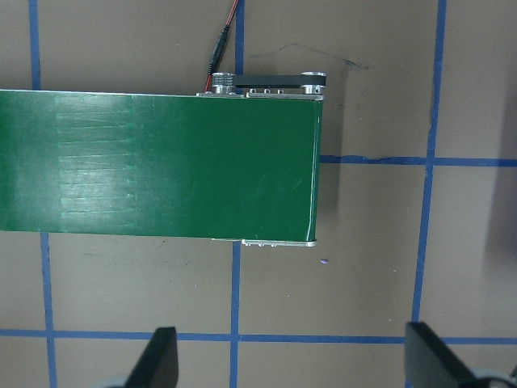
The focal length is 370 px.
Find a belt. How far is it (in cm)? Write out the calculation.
Pixel: (161, 161)
Edge pixels: (159, 235), (161, 95)
Apparent span = √((161 - 159)² + (235 - 95)²) = 140 px
Physical span ≈ 14.7 cm
Distance from the camera = focal length × physical span / apparent span = 370 × 14.7 / 140 = 38.9 cm
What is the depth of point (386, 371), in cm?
50.6
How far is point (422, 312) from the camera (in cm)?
49.3
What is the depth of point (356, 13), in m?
0.44
